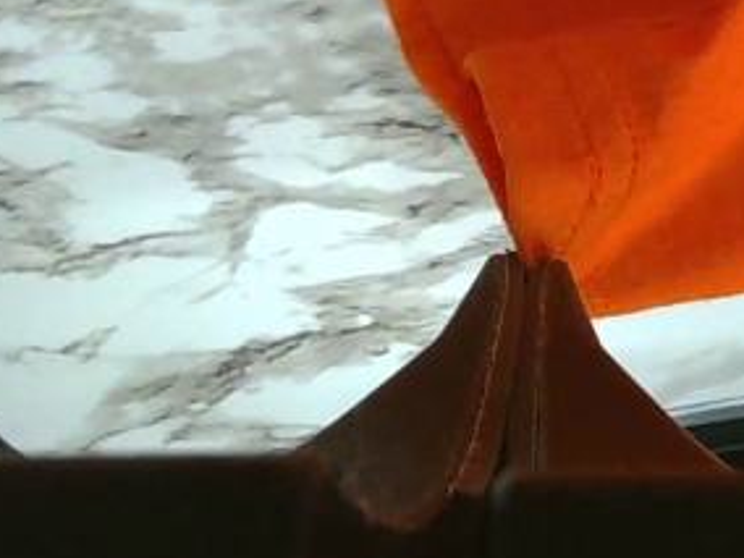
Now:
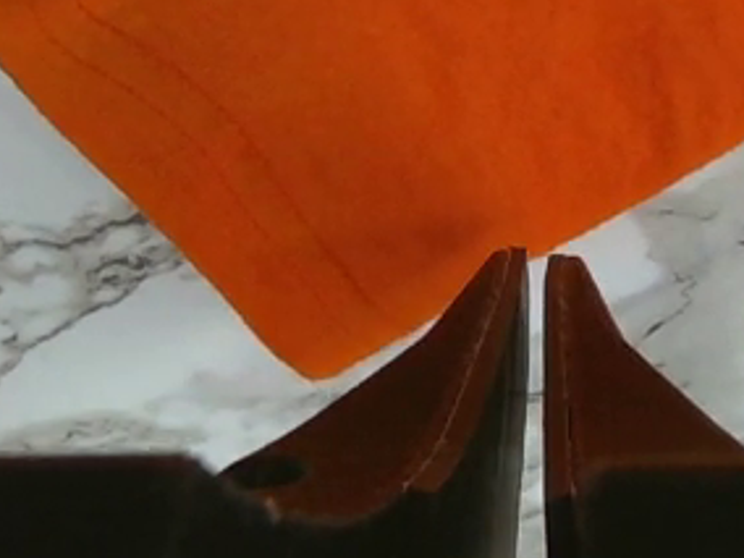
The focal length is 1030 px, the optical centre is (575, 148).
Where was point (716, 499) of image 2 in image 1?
on the gripper
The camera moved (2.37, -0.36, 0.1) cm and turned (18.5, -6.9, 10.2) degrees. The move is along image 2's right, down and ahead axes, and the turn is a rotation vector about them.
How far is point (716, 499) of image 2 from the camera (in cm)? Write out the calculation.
In image 1: it moves with the camera, so can't triangulate
Estimated depth ≈ 3.2 cm
